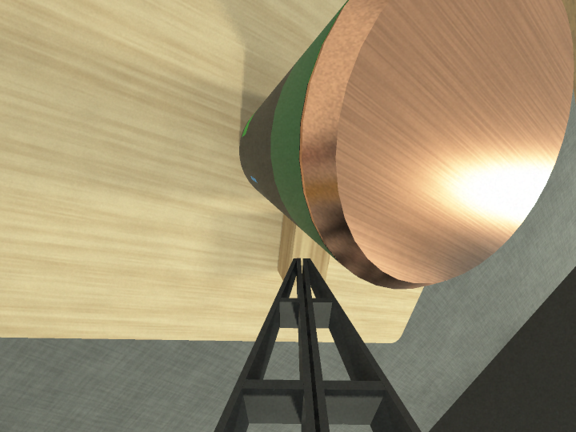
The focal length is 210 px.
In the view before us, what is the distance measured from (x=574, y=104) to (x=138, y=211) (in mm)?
445

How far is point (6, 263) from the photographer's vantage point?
0.395 ft

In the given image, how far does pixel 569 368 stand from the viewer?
344mm

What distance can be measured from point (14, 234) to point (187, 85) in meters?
0.13

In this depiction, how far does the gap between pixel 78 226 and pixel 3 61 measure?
8.5 cm

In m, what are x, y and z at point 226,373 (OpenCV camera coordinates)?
(-0.055, 0.140, 0.188)

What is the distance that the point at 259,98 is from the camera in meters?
0.14

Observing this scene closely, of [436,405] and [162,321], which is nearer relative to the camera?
[162,321]

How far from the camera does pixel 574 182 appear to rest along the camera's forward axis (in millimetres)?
277

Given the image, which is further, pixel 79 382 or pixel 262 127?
pixel 79 382

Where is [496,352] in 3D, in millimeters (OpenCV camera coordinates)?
(331, 217, 336)

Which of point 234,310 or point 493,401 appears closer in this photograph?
point 234,310

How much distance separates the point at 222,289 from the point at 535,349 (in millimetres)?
570

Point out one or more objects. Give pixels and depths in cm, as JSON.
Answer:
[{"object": "can", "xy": [416, 132], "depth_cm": 3.6}, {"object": "block", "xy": [299, 249], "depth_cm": 14.5}]

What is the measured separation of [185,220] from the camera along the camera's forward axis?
0.470 ft

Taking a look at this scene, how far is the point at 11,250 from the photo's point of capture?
4.71 inches

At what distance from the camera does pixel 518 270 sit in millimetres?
293

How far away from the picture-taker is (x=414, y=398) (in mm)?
298
